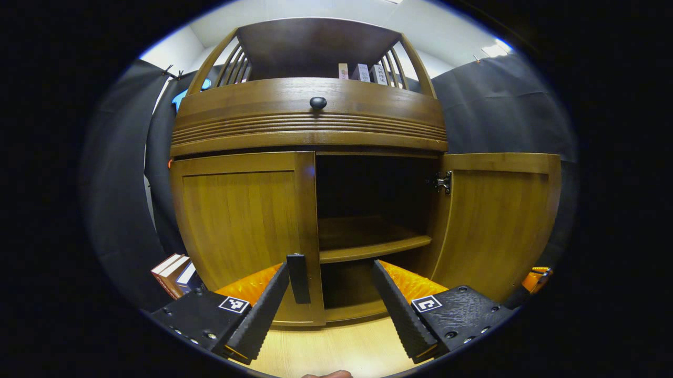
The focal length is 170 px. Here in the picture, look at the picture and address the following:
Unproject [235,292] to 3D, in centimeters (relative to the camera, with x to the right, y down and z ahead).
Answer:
(-6.6, 7.6, 7.6)

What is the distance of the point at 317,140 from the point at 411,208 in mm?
323

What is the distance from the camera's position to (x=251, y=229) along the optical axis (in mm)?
245

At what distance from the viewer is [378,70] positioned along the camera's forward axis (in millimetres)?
453

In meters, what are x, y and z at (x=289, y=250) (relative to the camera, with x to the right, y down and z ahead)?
(-0.080, 0.119, 0.268)

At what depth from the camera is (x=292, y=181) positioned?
24.5 centimetres

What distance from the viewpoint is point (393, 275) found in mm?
110

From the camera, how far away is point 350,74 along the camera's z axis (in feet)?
1.716

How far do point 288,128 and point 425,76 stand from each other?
375 millimetres

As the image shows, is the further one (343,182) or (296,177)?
(343,182)

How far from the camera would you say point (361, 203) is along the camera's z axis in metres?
0.627

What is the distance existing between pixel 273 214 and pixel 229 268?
0.554 ft

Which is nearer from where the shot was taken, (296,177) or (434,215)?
(296,177)

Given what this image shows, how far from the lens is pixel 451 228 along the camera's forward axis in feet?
0.905

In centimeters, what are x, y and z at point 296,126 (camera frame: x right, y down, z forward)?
(-5.8, -10.7, 22.8)

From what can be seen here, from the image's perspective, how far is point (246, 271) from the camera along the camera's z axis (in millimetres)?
257

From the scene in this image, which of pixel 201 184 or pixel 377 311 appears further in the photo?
pixel 377 311

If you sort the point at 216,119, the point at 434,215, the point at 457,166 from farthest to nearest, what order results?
the point at 434,215, the point at 457,166, the point at 216,119

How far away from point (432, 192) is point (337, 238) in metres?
0.250

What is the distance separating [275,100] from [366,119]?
150 mm

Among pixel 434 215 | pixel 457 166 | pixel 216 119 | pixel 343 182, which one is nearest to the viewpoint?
pixel 216 119

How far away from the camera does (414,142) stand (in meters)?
0.270

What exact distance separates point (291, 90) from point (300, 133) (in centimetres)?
8.8
